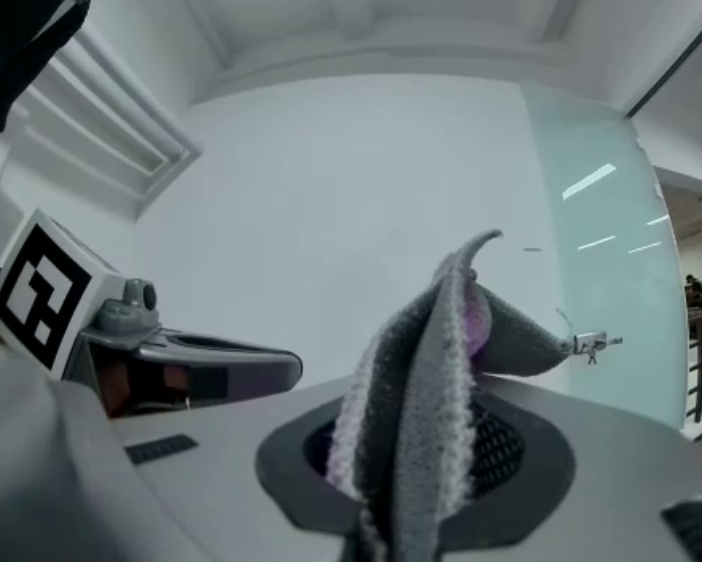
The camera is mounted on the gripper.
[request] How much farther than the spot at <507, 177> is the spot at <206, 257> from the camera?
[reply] 33.9 cm
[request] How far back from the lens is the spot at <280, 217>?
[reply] 113.2 cm
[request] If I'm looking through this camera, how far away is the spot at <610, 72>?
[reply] 64.9 cm
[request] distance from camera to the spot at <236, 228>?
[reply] 119.2 cm
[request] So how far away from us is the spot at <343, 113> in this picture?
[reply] 112.3 cm
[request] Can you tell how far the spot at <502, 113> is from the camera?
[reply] 92.8 cm
